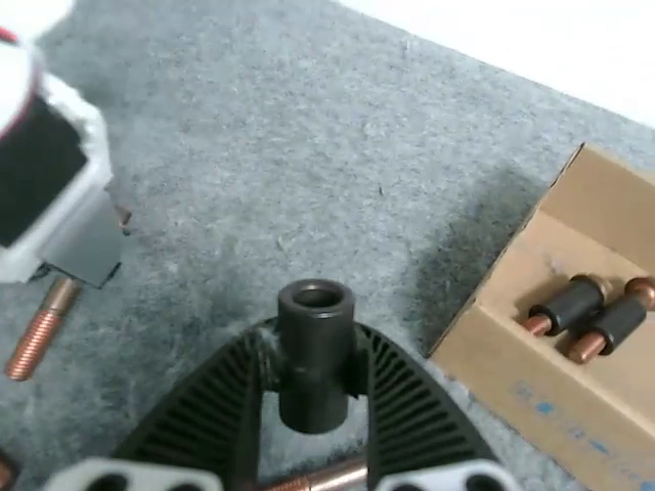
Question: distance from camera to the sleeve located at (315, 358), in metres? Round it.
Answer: About 0.10 metres.

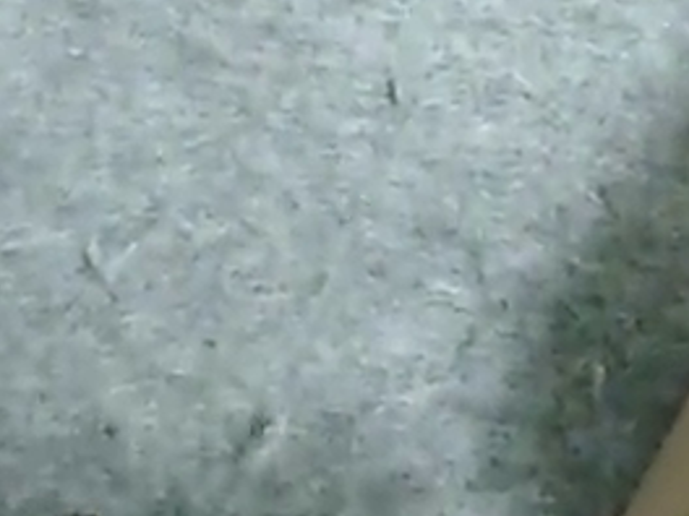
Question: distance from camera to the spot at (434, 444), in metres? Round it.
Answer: About 0.20 metres.

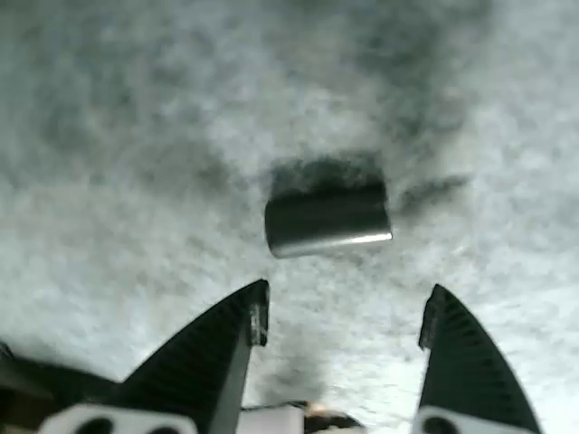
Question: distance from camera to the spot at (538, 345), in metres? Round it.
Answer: About 0.18 metres.

